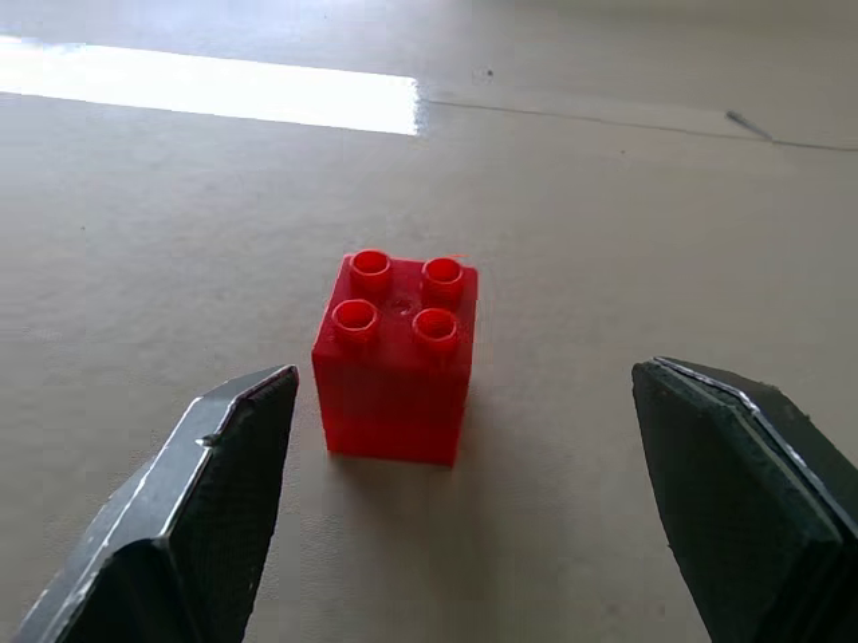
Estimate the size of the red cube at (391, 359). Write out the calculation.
Physical size: about 4.5 cm
Opposite edges: (381, 457), (402, 258)
Size in pixels = sqrt((402 - 381)^2 + (457 - 258)^2) = 200 px
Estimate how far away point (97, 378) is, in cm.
13.2
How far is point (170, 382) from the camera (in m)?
0.13
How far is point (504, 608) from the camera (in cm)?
10.3
